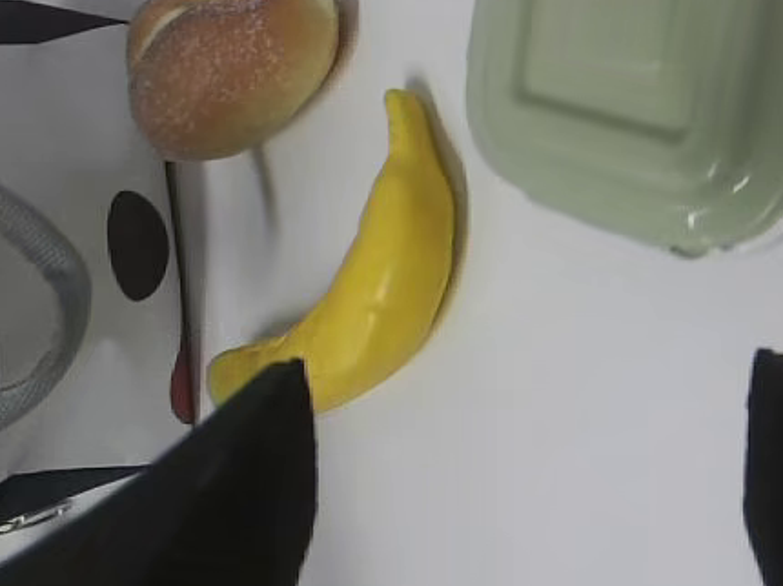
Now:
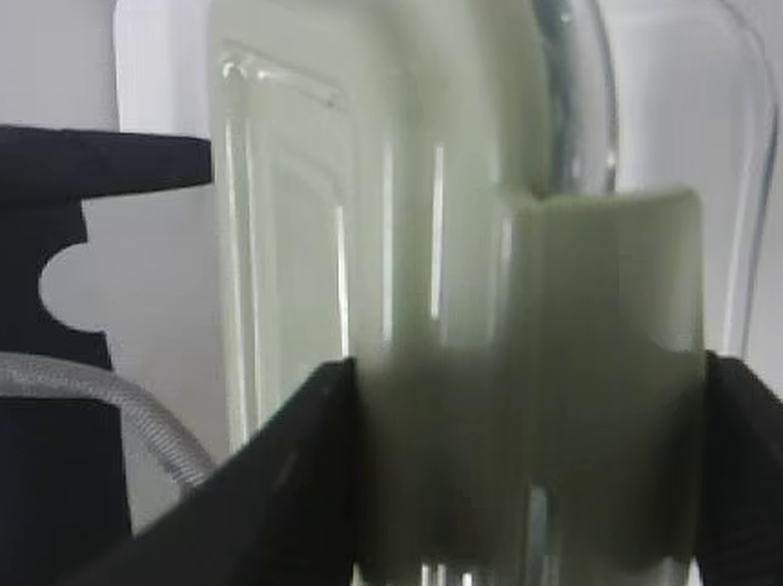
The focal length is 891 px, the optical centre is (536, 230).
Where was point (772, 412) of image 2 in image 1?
on the gripper
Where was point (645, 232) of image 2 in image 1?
out of view
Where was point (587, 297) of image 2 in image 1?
out of view
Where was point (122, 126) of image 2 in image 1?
out of view
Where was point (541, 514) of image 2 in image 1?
out of view
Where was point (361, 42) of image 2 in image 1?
out of view
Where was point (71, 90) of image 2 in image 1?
out of view
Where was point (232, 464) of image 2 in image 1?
on the gripper
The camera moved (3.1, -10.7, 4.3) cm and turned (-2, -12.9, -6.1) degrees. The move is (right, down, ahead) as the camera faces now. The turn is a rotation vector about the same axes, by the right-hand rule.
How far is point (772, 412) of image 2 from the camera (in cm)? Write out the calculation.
Match in image 1: it moves with the camera, so can't triangulate
Depth by eye: about 10.0 cm
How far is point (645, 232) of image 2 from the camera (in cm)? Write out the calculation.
Match in image 1: out of view, so can't triangulate
Depth by eye: about 9.0 cm
